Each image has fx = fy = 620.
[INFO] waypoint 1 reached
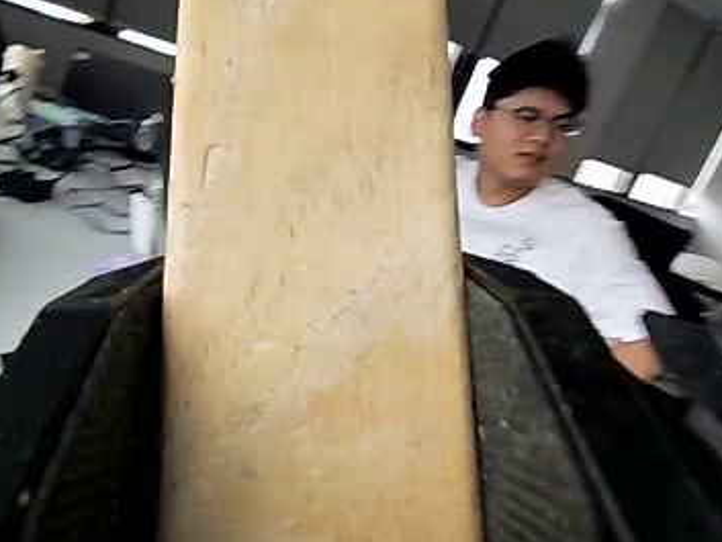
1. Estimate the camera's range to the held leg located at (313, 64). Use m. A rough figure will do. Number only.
0.09
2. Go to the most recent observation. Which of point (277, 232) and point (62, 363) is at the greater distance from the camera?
point (277, 232)
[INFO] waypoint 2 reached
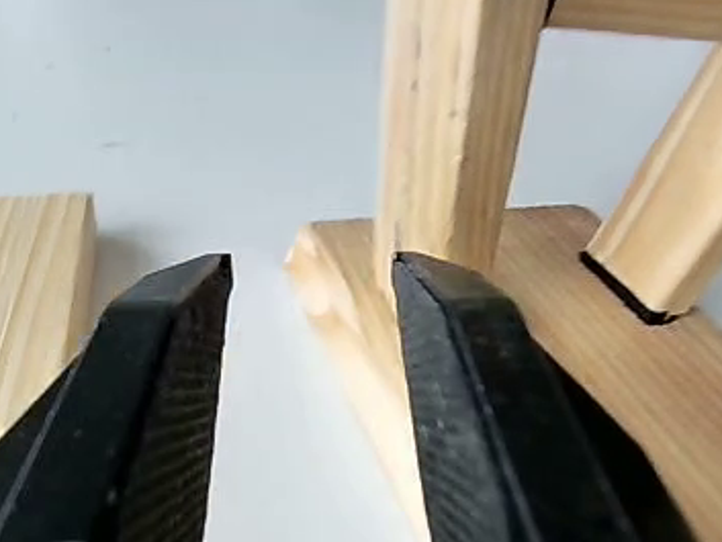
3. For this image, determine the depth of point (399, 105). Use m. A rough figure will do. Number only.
0.15
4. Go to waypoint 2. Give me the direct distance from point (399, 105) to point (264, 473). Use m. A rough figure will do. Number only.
0.10
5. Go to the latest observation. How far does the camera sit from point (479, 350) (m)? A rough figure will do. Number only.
0.07
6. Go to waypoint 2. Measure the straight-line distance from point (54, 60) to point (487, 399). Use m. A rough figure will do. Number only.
0.31
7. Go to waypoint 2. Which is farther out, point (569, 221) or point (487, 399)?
point (569, 221)
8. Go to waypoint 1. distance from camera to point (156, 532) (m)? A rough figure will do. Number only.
0.07
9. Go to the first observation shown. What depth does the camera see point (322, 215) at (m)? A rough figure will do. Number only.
0.08
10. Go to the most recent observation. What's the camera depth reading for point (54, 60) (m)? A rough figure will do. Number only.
0.29
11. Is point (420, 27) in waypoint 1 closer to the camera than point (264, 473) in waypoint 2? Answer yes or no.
Yes.
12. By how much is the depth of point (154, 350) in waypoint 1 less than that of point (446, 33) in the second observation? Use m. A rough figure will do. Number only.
0.05
